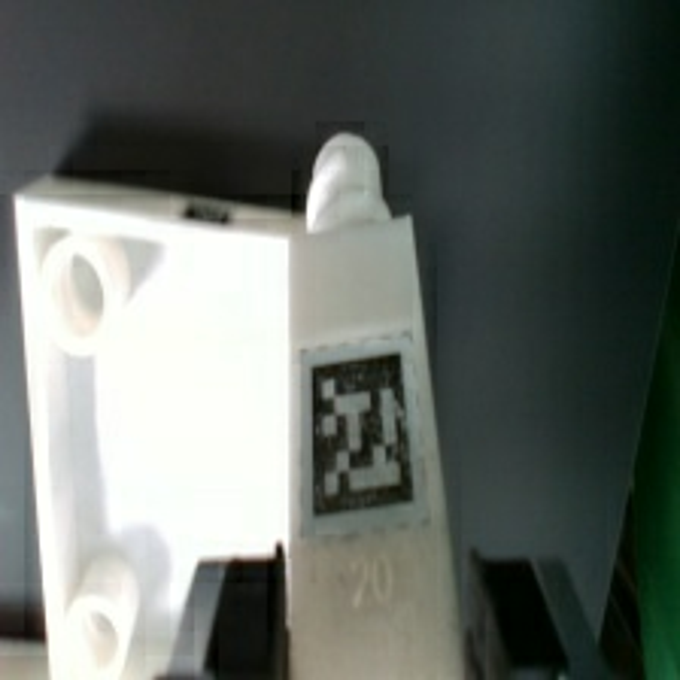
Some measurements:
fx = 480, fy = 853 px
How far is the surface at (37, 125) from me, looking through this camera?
23.4 centimetres
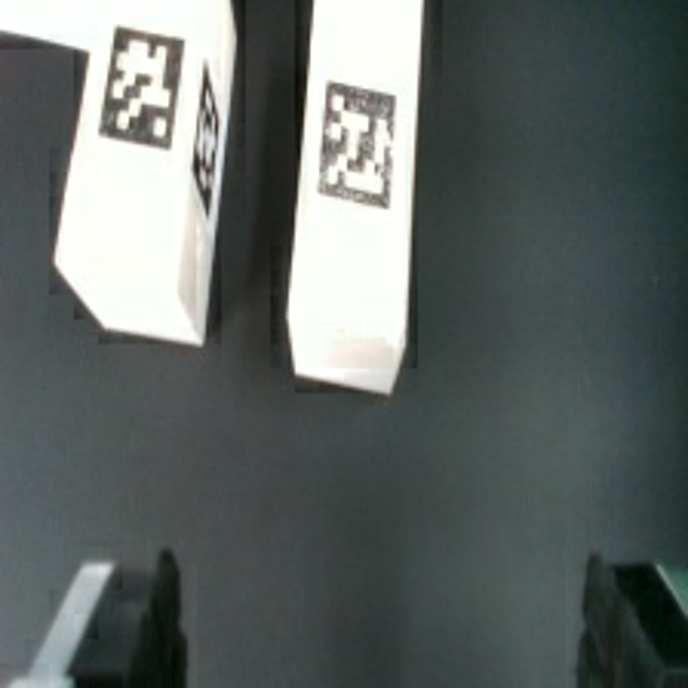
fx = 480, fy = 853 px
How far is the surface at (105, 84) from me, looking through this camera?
12.7 centimetres
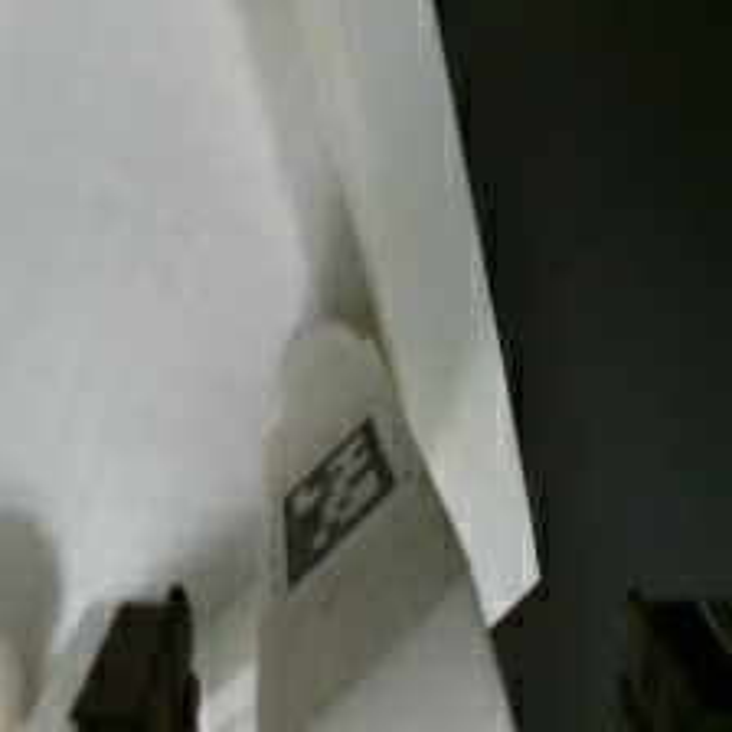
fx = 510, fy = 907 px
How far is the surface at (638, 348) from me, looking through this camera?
17.8 centimetres
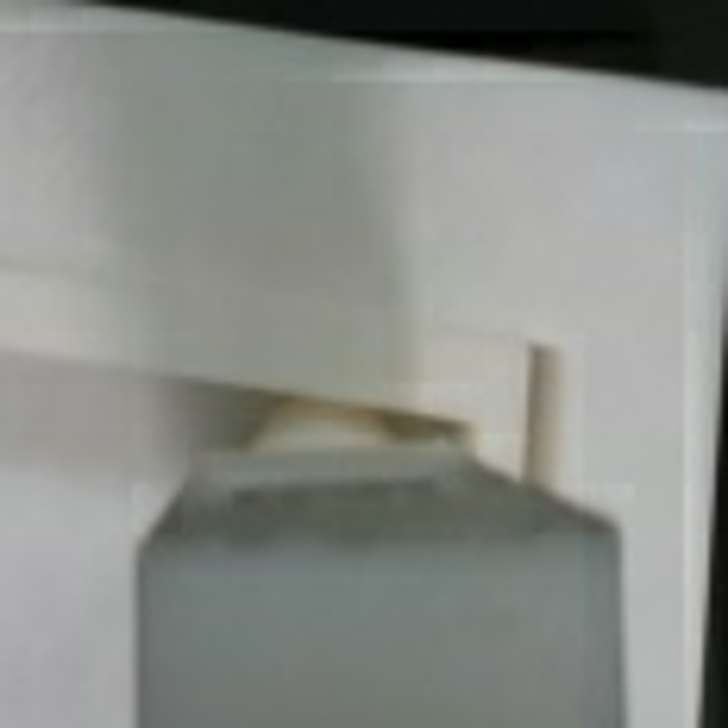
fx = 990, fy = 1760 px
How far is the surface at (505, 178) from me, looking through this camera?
12.7 centimetres
